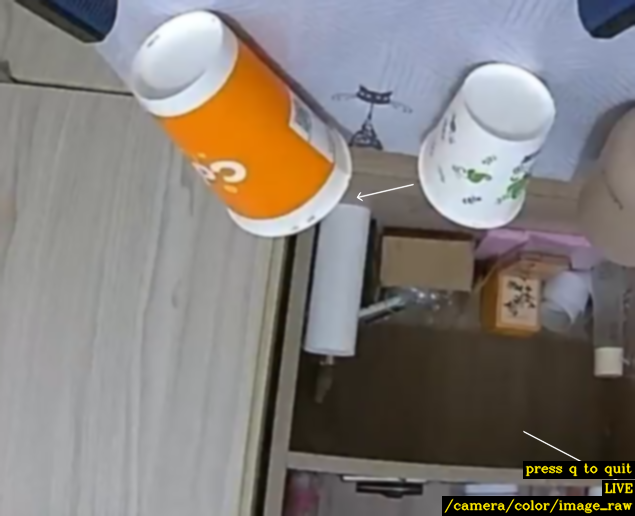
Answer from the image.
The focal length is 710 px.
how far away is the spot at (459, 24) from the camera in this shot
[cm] Estimated at 34.4 centimeters.
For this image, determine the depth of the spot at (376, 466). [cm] The spot at (376, 466) sits about 73.2 centimeters away.
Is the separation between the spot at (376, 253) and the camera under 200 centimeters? Yes.
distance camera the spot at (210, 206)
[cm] 72.4 centimeters or so.
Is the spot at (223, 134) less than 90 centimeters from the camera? Yes.
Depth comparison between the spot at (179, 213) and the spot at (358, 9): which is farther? That's the spot at (179, 213).
